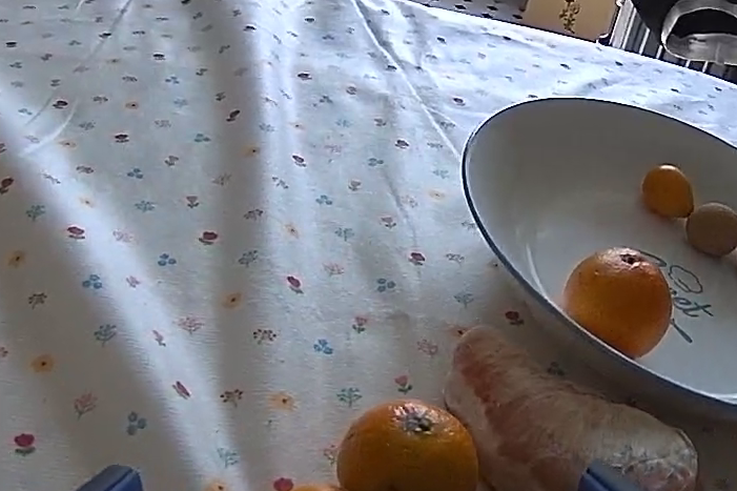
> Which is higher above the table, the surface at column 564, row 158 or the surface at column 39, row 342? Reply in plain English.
It's the surface at column 564, row 158.
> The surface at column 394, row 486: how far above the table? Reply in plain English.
It's 2.2 cm up.
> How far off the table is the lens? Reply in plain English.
It's 19.8 cm up.
